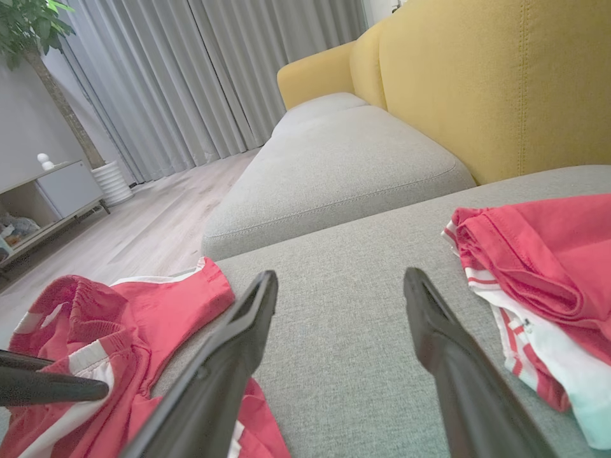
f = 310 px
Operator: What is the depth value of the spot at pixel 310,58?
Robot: approximately 8.7 ft
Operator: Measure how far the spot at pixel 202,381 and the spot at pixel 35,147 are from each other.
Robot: approximately 11.3 ft
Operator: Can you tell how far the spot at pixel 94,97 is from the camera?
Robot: approximately 11.4 ft
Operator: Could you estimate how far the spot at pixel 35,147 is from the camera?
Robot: approximately 8.9 ft
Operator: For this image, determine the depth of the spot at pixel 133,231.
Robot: approximately 6.9 ft
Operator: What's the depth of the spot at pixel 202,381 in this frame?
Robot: approximately 0.2 ft
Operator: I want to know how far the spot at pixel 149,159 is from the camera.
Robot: approximately 12.1 ft
